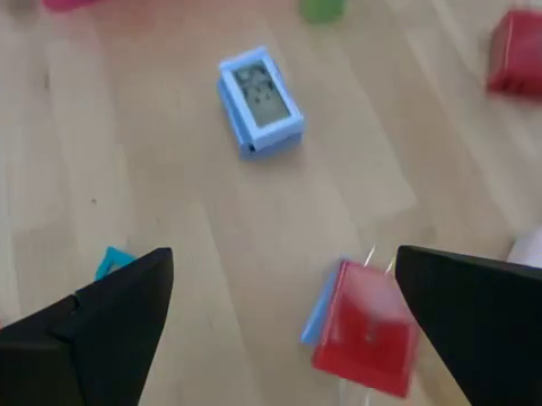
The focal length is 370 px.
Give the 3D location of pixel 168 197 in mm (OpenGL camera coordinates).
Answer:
(-73, 4, -260)

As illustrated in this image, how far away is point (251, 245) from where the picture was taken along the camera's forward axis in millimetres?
248

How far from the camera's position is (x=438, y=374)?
0.221 meters

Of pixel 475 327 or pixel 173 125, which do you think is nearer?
pixel 475 327

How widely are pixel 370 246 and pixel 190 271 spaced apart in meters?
0.121

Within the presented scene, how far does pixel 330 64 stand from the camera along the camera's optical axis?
0.287m

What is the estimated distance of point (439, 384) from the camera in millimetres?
220

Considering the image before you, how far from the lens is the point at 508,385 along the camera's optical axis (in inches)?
2.77

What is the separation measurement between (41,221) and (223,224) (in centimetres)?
13.4

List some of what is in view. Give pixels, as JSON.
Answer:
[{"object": "red block", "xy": [367, 329]}]

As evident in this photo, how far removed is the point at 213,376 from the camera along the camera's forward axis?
0.739ft

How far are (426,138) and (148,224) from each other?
0.207 m

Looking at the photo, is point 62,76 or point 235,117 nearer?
point 235,117

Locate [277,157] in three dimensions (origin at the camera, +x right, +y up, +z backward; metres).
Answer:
(0.004, 0.033, -0.266)

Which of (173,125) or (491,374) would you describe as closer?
(491,374)

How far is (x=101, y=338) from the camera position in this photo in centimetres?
6.5

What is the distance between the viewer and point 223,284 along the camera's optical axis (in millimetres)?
241

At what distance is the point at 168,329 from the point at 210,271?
0.046 metres
